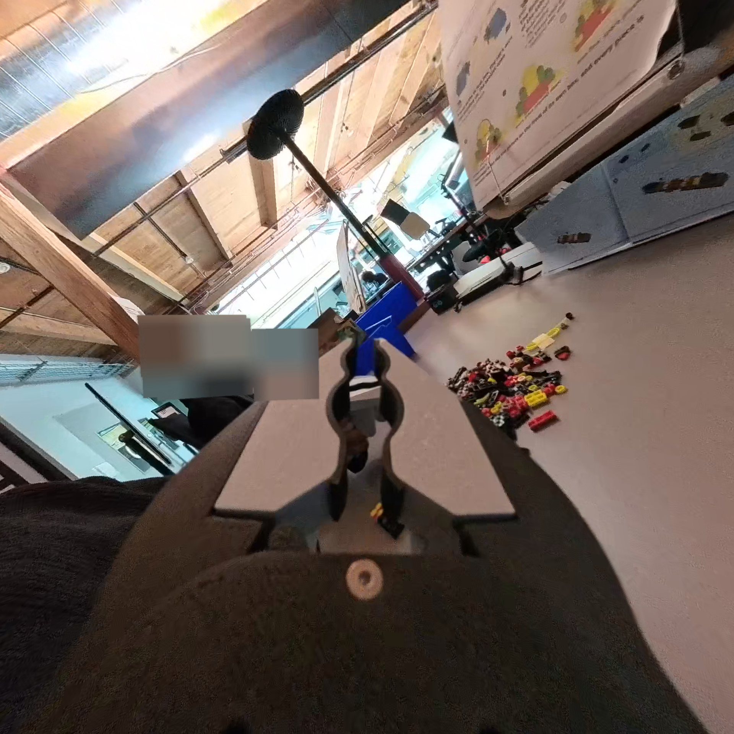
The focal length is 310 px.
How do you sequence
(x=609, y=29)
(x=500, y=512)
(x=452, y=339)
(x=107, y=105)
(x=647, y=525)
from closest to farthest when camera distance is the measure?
(x=500, y=512) → (x=647, y=525) → (x=609, y=29) → (x=452, y=339) → (x=107, y=105)

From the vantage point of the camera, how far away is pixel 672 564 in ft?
0.446

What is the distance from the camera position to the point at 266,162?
467.4cm

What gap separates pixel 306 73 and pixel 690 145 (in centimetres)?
315.0

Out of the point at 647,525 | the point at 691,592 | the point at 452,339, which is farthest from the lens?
the point at 452,339

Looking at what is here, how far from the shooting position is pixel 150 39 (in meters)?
1.662

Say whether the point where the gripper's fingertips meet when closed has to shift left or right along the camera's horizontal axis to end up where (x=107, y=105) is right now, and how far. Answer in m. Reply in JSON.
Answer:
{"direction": "left", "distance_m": 1.685}

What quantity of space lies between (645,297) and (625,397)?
0.134 metres

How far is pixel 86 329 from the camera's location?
4.566m

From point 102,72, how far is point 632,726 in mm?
2631

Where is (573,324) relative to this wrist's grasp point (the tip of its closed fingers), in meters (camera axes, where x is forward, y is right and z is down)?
(0.188, 0.228, -0.032)

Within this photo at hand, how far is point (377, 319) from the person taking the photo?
1.031 m

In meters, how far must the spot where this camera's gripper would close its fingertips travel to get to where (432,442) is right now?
0.082

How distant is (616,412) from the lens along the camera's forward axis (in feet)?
0.708

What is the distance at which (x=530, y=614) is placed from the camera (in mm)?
46

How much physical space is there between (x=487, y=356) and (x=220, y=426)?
1091mm

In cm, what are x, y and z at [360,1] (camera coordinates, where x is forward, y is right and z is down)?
(243.4, -5.0, -289.1)

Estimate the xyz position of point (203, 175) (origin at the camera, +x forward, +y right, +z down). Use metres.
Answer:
(3.462, -1.842, -2.155)

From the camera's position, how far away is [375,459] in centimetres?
43.5

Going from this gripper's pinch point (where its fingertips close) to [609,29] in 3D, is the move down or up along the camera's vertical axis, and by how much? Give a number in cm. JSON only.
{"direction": "up", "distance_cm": 29.4}

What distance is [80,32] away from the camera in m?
1.475

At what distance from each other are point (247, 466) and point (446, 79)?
0.645m

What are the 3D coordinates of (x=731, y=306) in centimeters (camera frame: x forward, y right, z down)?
(21.5, 25.5, -4.2)

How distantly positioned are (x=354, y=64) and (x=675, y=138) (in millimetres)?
4849

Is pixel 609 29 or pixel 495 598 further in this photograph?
pixel 609 29

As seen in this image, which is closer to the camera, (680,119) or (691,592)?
(691,592)

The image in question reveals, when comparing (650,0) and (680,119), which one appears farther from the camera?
(680,119)
